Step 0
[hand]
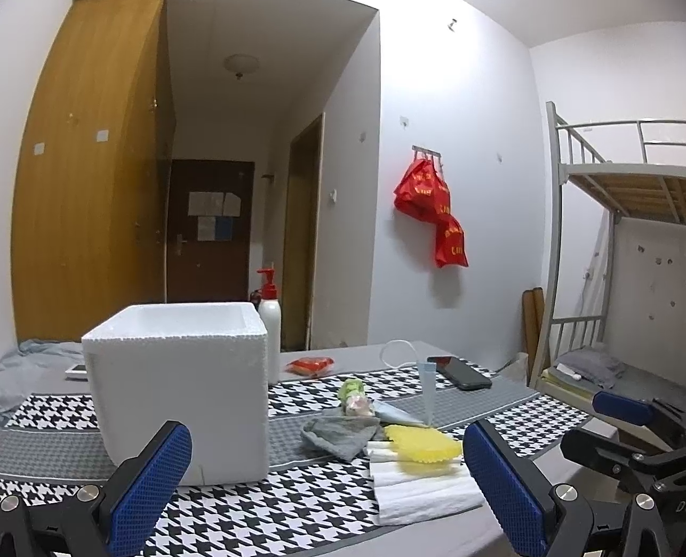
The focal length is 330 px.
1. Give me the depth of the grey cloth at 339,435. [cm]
36.6 centimetres
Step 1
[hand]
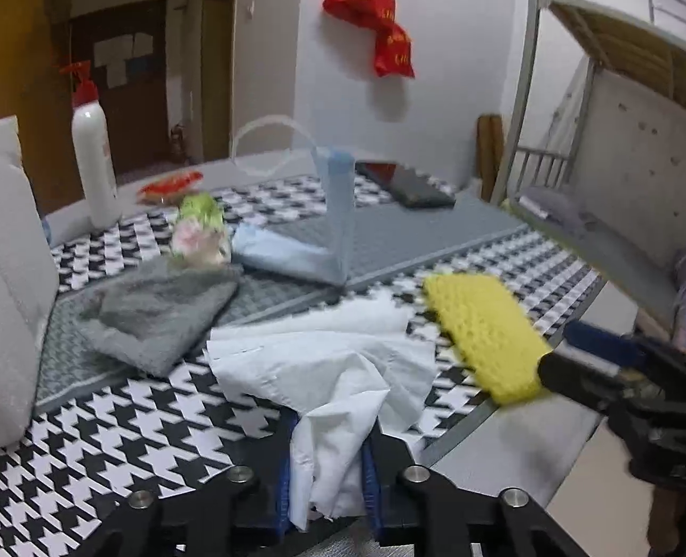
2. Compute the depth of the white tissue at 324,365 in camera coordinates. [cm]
11.5 centimetres
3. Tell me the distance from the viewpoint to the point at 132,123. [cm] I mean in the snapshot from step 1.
276.5 centimetres
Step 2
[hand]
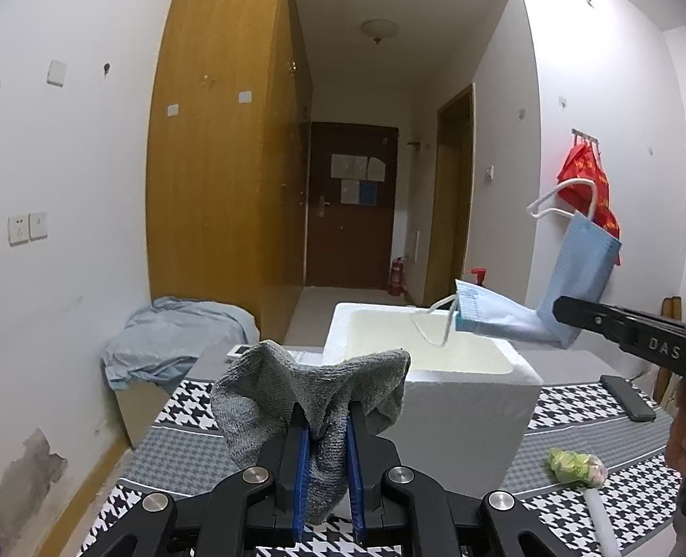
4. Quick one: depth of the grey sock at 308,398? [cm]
10.3 centimetres
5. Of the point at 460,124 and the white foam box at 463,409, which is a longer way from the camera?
the point at 460,124
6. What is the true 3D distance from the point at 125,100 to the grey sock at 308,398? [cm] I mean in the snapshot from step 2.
156.0 centimetres
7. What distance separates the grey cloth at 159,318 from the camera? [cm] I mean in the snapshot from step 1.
17.3 centimetres
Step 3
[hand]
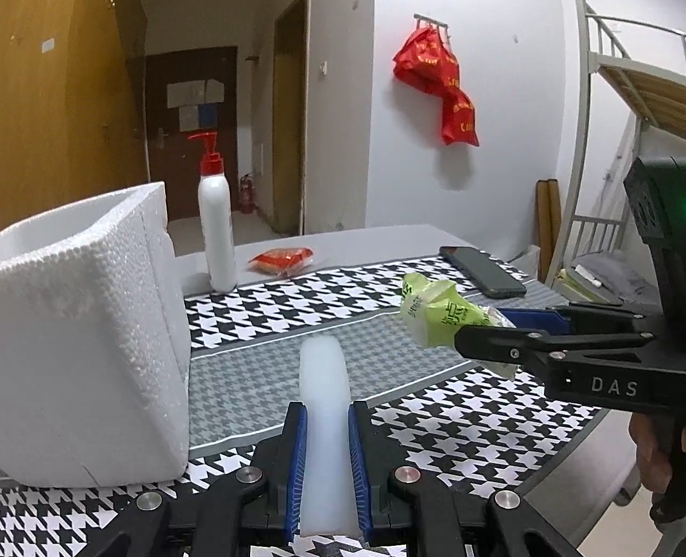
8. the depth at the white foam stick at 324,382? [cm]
13.5 centimetres
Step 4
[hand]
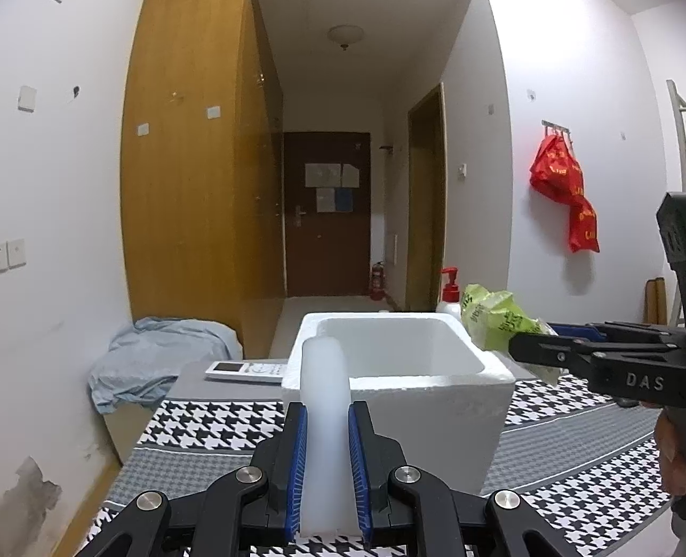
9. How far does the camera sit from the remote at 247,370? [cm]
53.8 centimetres
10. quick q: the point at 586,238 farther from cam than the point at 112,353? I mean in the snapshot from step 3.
yes
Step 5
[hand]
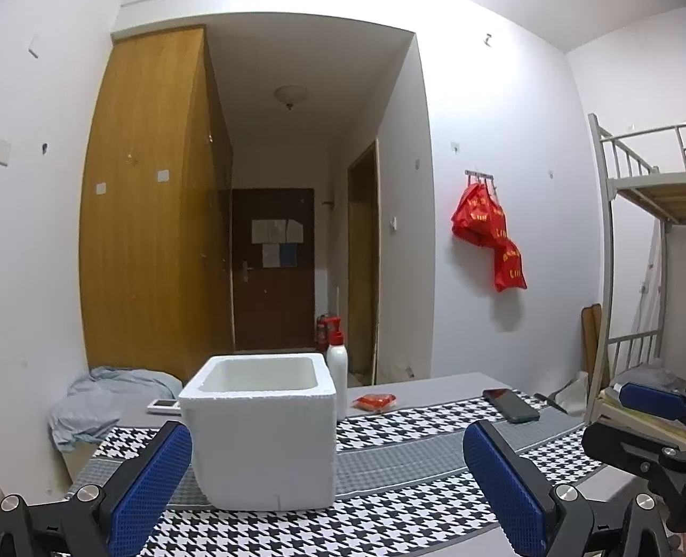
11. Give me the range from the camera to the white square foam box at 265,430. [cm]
31.7 centimetres
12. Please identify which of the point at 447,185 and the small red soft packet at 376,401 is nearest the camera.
the small red soft packet at 376,401
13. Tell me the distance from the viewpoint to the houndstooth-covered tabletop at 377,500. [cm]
35.1 centimetres
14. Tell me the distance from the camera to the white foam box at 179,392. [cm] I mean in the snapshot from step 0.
24.7 centimetres
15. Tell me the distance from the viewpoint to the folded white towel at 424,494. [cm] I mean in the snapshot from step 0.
25.9 centimetres
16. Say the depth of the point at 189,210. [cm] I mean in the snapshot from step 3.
354.6 centimetres
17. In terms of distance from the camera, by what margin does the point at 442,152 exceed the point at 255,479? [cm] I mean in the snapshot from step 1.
182.8 centimetres
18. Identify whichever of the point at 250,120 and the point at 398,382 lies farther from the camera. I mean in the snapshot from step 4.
the point at 250,120
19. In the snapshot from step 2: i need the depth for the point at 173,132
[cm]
130.8 centimetres
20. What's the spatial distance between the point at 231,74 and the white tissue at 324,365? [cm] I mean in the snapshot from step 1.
216.5 centimetres
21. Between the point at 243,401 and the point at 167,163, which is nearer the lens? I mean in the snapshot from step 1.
the point at 243,401
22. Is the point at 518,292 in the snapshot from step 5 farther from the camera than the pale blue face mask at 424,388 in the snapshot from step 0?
yes
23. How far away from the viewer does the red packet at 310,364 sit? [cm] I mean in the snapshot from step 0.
59.7 centimetres
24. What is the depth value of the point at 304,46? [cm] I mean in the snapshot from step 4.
239.0 centimetres
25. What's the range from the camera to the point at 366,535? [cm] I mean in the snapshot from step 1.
10.2 centimetres
